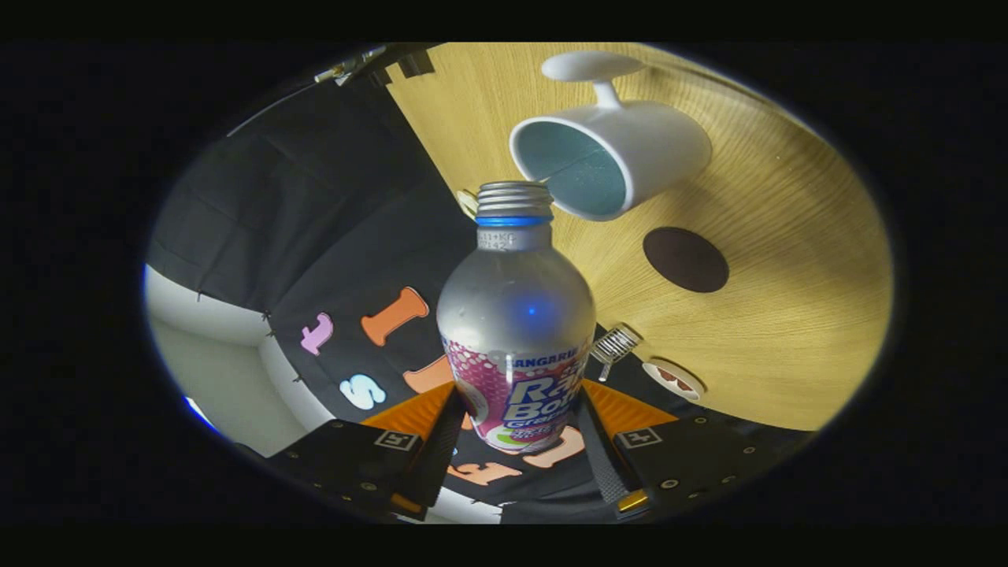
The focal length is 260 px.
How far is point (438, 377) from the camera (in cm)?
74.2
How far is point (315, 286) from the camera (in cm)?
76.2
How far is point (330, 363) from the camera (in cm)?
73.0
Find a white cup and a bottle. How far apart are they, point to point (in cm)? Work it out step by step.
White cup: at (652, 142), depth ≈ 8.1 cm
Bottle: at (516, 304), depth ≈ 8.5 cm
Difference in the image plane ≈ 10.0 cm
Depth difference = 8.5 − 8.1 = 0.4 cm
Straight-line distance = √(difference in the image plane² + depth difference²) = √(10.0² + 0.4²) = 10.0 cm
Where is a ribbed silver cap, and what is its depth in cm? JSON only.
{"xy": [509, 198], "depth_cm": 8.5}
